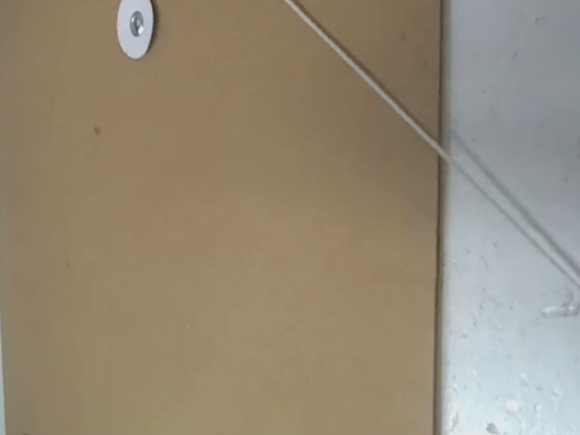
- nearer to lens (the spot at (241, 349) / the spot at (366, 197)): spot at (366, 197)
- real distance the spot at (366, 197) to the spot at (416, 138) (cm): 2.2
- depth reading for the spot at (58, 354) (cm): 27.1
